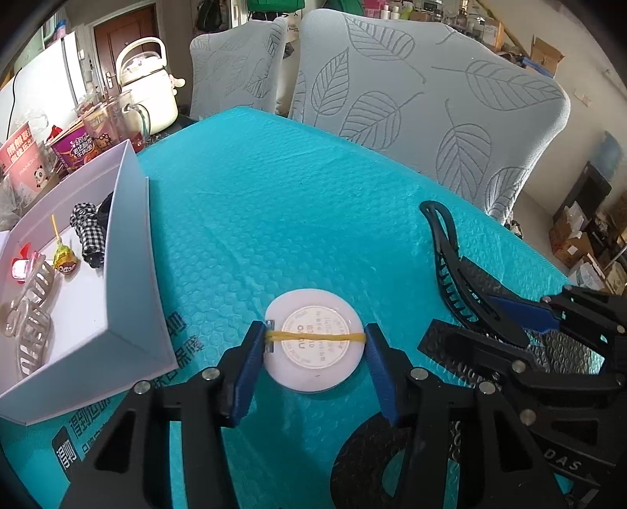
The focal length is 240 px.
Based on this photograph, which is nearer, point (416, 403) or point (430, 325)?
point (416, 403)

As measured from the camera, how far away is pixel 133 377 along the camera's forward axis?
0.10 m

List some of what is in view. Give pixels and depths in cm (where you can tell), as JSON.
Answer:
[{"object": "teal bubble mat", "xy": [294, 219], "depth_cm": 17.5}, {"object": "yellow rubber band", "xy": [317, 336]}, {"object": "white open box", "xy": [129, 250], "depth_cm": 11.5}, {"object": "kettle", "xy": [146, 86]}]

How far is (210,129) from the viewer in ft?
0.86

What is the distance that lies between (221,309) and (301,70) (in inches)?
16.04

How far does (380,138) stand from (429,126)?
79 mm

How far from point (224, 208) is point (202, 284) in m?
0.07

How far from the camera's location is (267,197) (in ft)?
0.62

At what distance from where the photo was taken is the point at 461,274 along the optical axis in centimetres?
12.5

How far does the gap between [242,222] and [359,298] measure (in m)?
0.10

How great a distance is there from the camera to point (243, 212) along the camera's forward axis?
179 mm

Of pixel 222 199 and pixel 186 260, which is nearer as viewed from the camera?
pixel 186 260

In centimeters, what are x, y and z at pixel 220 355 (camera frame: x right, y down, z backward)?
(-5.0, 5.0, -11.9)

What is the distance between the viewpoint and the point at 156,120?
296 mm

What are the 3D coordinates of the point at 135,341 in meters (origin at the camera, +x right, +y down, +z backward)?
(-0.079, 0.034, -0.083)

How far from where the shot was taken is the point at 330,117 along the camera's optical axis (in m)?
0.34

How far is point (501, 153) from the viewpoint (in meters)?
0.23
